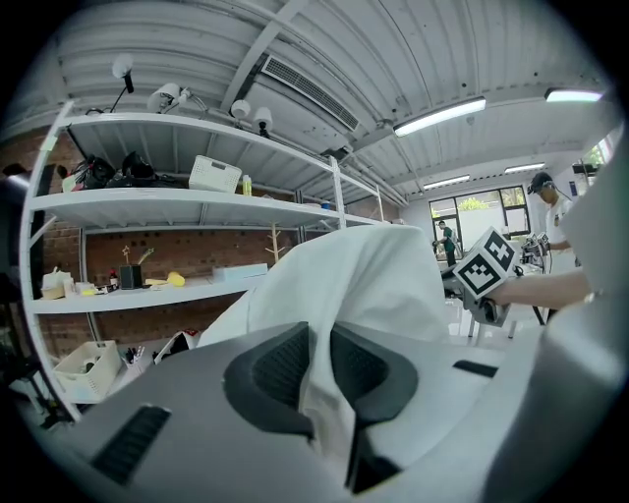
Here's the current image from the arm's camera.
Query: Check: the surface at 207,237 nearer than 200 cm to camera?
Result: yes
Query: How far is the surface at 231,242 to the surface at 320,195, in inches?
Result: Straight line: 49.0 in.
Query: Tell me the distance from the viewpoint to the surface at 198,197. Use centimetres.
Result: Depth: 52.7 cm.
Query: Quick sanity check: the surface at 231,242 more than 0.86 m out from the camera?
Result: yes
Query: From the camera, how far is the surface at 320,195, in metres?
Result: About 1.877 m from the camera.
